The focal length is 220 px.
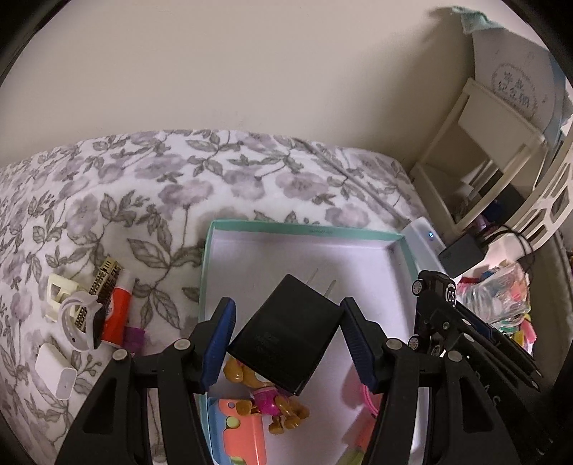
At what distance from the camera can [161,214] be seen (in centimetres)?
22.2

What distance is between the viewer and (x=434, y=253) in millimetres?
251

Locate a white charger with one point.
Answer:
(54, 368)

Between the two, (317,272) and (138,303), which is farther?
(317,272)

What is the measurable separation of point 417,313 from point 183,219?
243mm

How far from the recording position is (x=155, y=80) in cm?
23.9

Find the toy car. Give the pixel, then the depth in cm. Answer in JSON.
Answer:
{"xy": [435, 286], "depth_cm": 13.0}

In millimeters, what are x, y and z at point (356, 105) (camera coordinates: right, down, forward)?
(131, -262, 335)

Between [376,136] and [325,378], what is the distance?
442 millimetres

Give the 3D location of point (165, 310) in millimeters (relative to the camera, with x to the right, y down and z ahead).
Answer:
(-109, 58, 172)

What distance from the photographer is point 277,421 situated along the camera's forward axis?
0.121 m

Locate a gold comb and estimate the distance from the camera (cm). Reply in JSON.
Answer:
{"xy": [104, 283], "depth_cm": 15.0}

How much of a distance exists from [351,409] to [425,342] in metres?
0.097

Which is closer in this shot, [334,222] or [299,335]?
[299,335]

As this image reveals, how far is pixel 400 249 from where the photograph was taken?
0.827 ft

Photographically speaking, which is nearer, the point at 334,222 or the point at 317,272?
the point at 317,272

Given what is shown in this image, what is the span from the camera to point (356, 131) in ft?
1.247

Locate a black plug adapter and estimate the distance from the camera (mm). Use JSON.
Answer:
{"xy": [290, 336], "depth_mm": 94}

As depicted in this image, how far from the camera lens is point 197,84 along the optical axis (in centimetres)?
26.7

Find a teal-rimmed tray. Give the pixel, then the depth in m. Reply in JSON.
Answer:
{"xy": [304, 229], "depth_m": 0.223}

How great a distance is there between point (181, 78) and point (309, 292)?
376 mm

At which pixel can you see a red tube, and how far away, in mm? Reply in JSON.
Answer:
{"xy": [116, 311], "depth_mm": 140}

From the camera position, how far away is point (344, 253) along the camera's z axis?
0.808 feet
